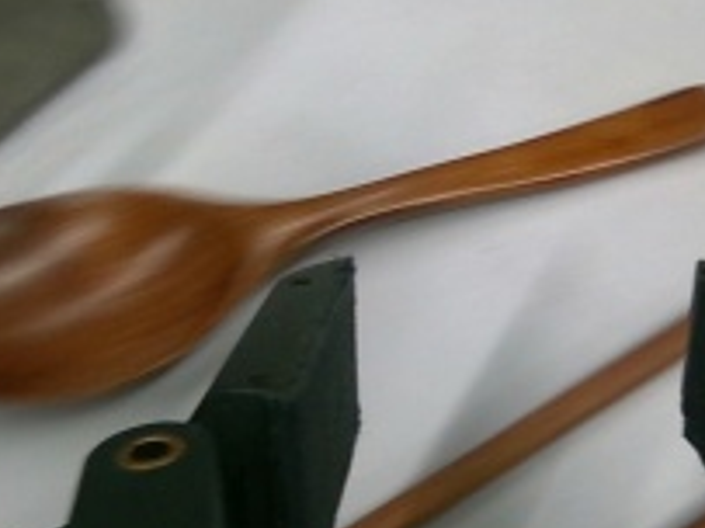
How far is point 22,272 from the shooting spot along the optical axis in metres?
0.14

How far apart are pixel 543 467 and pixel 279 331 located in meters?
0.08

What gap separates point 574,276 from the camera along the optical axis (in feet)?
0.52

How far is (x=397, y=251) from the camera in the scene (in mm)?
162

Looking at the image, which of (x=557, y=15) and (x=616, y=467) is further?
(x=557, y=15)

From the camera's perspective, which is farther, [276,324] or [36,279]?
[36,279]

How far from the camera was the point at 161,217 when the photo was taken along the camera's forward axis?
151mm

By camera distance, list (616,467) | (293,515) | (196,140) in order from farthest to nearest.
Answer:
(196,140)
(616,467)
(293,515)

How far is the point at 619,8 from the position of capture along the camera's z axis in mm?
197

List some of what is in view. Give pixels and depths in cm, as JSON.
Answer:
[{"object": "wooden spoon", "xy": [123, 262], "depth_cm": 14.5}, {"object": "wooden chopsticks", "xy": [550, 429], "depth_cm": 14.2}]

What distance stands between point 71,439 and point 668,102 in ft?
0.48

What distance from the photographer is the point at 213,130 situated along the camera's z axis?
177 millimetres

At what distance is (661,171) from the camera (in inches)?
6.74

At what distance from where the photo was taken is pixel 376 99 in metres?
0.18

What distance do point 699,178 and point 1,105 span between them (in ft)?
0.51

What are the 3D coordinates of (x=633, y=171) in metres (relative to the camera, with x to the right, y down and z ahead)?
(0.067, -0.022, 0.171)

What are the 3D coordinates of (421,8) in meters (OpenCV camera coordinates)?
(0.019, -0.067, 0.196)

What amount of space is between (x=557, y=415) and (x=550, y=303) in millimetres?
25
